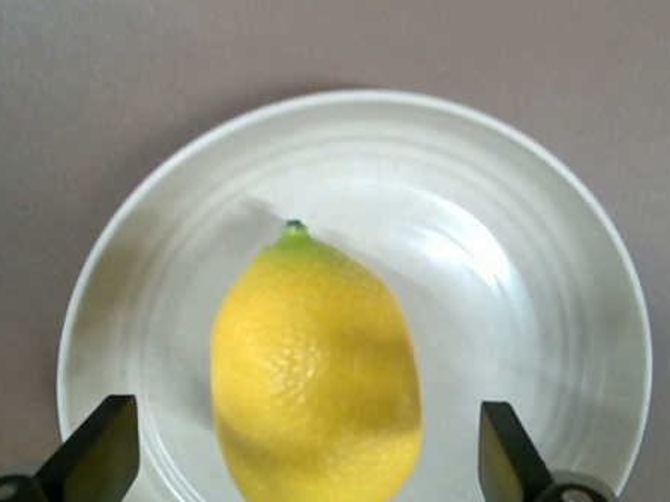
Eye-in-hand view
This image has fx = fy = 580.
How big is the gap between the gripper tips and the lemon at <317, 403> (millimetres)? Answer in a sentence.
It's 11 mm.
